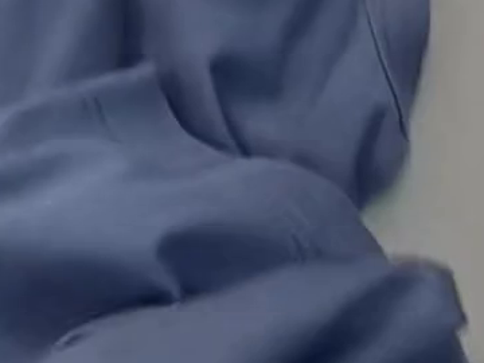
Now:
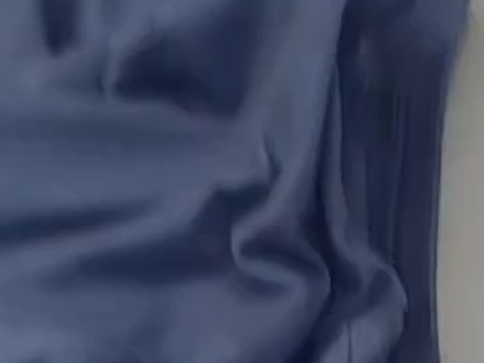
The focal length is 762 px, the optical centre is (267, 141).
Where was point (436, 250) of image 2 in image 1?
out of view
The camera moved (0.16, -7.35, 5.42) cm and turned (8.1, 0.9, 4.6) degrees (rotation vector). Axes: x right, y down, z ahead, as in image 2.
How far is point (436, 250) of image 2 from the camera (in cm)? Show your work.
Match in image 1: out of view, so can't triangulate
Depth ≈ 19.8 cm
